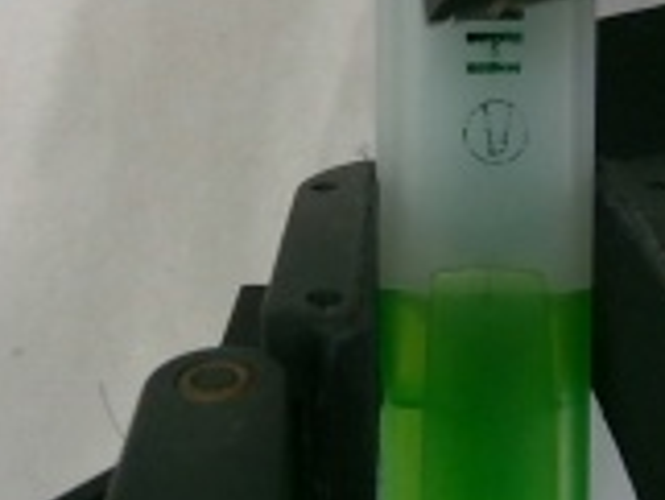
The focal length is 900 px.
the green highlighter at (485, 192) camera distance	8.1 centimeters.
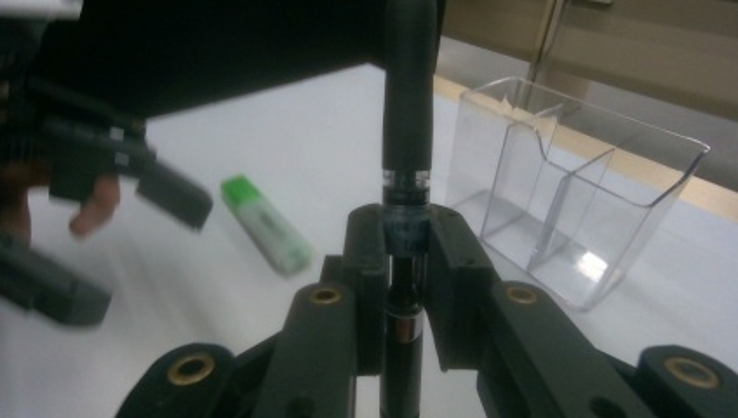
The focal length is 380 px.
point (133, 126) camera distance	21.0 centimeters.
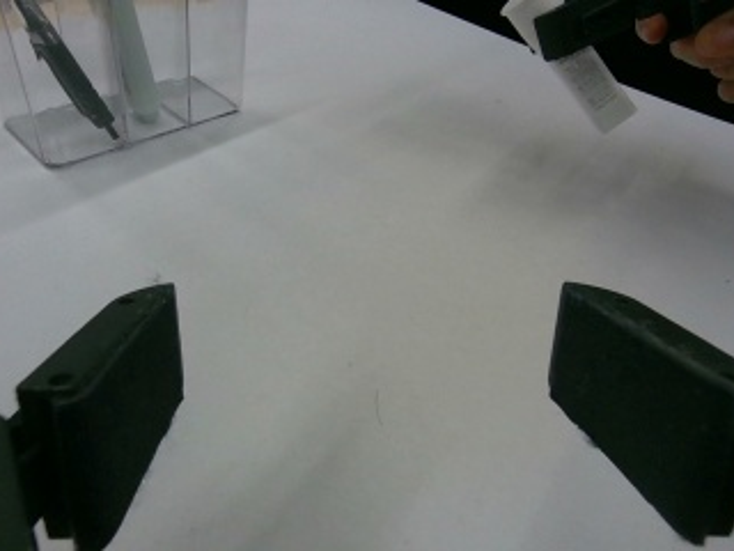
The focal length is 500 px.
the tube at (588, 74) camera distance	27.6 centimeters.
